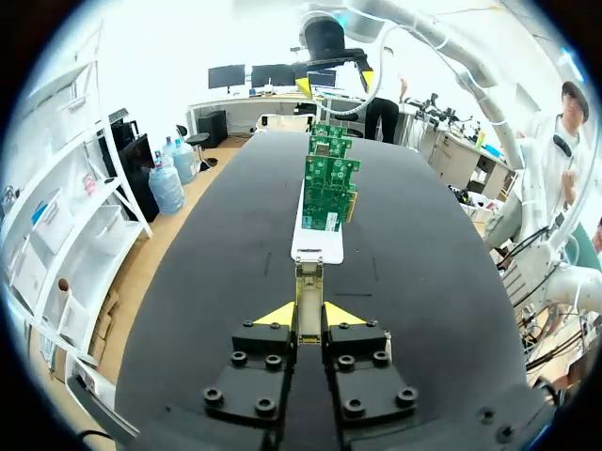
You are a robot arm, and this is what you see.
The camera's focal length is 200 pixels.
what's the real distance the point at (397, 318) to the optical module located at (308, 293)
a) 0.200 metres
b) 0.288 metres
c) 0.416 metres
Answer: a)
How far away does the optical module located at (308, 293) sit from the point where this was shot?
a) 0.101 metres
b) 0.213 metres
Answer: a)
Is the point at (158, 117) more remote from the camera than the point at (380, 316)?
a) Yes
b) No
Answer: a)
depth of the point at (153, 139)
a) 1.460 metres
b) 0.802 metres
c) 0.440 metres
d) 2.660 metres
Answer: a)
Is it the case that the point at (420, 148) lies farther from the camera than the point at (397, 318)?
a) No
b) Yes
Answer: b)
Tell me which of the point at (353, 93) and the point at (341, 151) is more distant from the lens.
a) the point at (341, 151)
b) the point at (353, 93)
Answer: b)
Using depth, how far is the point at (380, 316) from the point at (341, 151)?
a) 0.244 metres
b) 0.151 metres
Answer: a)
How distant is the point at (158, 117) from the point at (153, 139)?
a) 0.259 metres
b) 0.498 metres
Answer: a)
